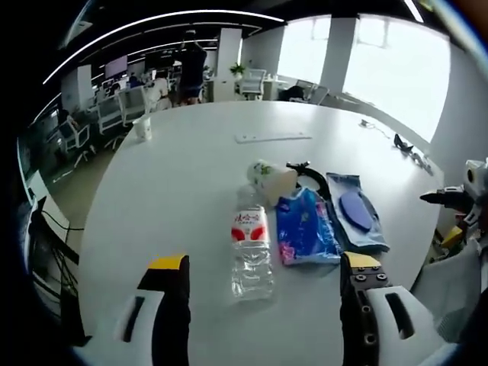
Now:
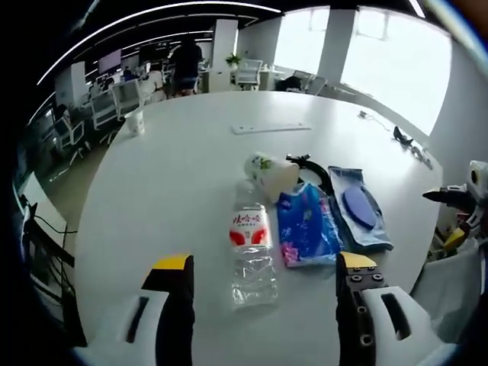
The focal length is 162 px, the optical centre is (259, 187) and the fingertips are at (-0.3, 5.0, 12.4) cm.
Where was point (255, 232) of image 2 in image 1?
[254, 229]
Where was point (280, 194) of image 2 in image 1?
[280, 198]
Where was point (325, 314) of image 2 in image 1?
[322, 310]
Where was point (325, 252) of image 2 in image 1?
[320, 250]
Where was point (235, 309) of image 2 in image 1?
[234, 302]
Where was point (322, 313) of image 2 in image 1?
[319, 308]
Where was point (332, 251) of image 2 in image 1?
[327, 250]
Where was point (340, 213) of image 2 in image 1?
[336, 216]
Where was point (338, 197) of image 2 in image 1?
[334, 201]
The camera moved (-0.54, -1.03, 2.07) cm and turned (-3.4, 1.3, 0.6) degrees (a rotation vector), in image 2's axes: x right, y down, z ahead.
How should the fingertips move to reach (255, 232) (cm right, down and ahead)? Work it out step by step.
In image 1: (254, 229)
Lens distortion: small
With the camera's turn undone = (254, 229) rotated by (3.4, -1.3, -0.6) degrees = (251, 219)
Disparity in y = 219 - 232 = -13 px
Pixels from centre = 219 - 187 = 32 px
Depth = (focal length × move down - pixels from centre × move ahead) / disparity = (162 × (-1.03) - 32 × 2.07) / (-13) = (-166.86 - 66.24) / (-13) = -233.1 / (-13) = 17.9 cm
Right of the camera = (x - centre x) × depth / focal length = (255 - 259) × 17.9 / 162 = -0.4 cm
Down from the camera = (y - centre y) × depth / focal length = (232 - 187) × 17.9 / 162 = 5.0 cm
From the fingertips = (right, down, depth) - fingertips = (-0.4, 5.0, 17.9) - (-0.3, 5.0, 12.4) = (-0.1, 0.0, 5.5) cm
Is that point where the fingertips would close? no
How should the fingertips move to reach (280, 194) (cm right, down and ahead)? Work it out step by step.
In image 1: (280, 198)
Lens distortion: small
With the camera's turn undone = (280, 198) rotated by (3.4, -1.3, -0.6) degrees = (276, 188)
Disparity in y = 188 - 194 = -6 px, too small to triangulate
Estimated depth ≈ 27.5 cm
Right of the camera ≈ 3.6 cm
Down from the camera ≈ 1.0 cm
From the fingertips = (right, down, depth) - fingertips = (3.6, 1.0, 27.5) - (-0.3, 5.0, 12.4) = (3.9, -4.0, 15.1) cm
Is that point where the fingertips would close? no
